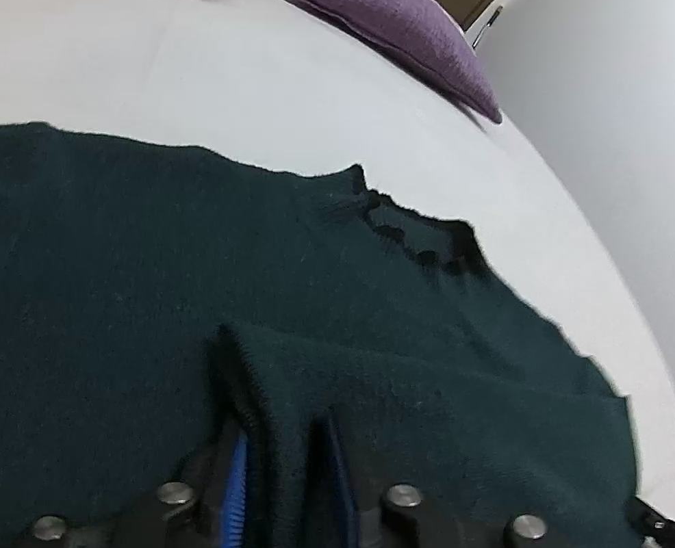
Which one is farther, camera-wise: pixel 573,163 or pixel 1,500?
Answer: pixel 573,163
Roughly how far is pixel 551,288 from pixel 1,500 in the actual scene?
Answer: 16.7 inches
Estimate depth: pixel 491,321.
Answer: 8.9 inches
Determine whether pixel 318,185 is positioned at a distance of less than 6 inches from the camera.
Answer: no
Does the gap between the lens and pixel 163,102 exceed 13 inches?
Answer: no
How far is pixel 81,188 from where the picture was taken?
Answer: 4.9 inches
